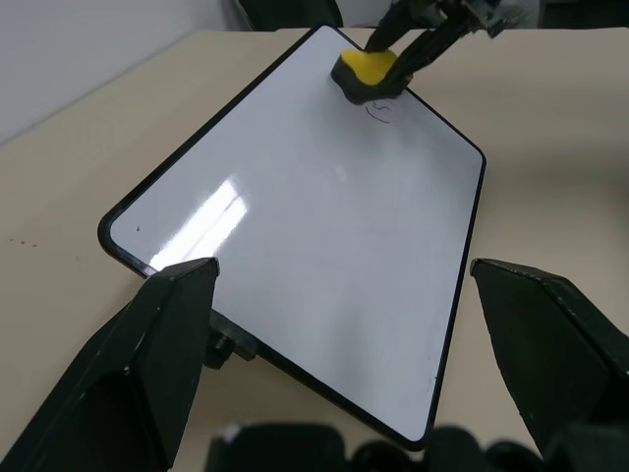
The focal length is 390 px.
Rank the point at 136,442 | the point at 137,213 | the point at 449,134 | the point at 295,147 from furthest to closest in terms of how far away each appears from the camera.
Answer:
1. the point at 449,134
2. the point at 295,147
3. the point at 137,213
4. the point at 136,442

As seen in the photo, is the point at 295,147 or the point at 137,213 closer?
the point at 137,213

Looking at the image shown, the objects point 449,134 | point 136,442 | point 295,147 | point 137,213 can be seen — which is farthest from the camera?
point 449,134

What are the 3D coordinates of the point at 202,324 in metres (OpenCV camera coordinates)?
(-0.026, 0.020, 0.092)

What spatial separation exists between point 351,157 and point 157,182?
0.472 feet

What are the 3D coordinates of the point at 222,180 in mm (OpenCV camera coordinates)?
(-54, -35, 228)

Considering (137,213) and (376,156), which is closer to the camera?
(137,213)

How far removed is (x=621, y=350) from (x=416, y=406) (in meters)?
0.186

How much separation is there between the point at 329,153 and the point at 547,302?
0.226 m

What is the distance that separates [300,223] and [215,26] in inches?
34.08

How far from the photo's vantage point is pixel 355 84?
12.51 inches

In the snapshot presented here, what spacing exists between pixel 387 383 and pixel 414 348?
0.032m

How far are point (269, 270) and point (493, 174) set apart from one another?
28.1 centimetres

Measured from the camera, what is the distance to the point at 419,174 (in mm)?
326

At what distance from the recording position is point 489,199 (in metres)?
0.364

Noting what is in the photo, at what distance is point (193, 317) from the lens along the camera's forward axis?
84 mm

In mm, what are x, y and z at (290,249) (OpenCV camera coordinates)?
(-14, 6, 233)

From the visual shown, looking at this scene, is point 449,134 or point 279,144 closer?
point 279,144

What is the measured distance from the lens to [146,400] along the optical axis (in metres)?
0.062

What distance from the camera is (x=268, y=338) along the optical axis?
0.203m

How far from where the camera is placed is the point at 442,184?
338 millimetres

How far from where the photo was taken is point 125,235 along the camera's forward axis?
191 millimetres

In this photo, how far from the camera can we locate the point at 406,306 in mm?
257
